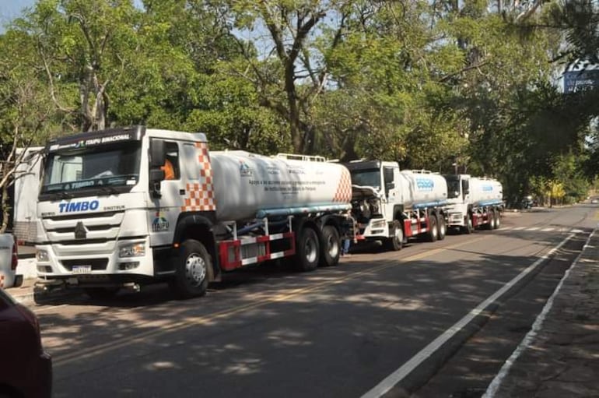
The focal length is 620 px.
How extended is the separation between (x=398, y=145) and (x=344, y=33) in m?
11.4

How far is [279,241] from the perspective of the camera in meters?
14.6

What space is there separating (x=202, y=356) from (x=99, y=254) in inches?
172

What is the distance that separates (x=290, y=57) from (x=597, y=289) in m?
13.9

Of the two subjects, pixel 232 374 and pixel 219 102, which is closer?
pixel 232 374

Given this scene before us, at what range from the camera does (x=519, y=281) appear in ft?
41.3

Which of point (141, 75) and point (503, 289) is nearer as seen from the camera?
point (503, 289)

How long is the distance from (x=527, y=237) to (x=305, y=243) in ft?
45.8

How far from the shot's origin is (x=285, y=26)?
2095 centimetres

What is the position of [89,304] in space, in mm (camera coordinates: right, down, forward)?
(-3892, 1942, 11406)

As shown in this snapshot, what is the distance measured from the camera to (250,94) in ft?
81.0

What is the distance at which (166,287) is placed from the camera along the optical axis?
13.6 meters

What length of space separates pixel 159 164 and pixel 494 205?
26059mm

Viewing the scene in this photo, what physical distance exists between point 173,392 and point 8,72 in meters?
14.1

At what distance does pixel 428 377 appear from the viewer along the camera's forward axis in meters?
6.08

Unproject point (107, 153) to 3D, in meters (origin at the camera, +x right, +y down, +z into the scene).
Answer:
(-3.33, -0.80, 10.70)

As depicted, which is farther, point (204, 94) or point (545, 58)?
point (204, 94)

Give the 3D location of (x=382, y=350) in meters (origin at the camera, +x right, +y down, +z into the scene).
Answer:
(0.95, 1.73, 7.08)

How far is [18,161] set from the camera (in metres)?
14.2

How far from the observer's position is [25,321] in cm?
363

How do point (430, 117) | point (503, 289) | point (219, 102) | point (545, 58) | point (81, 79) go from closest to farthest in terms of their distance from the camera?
point (430, 117), point (545, 58), point (503, 289), point (81, 79), point (219, 102)

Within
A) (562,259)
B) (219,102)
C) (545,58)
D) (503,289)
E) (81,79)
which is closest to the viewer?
(545,58)

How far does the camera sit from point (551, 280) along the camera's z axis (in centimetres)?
1310
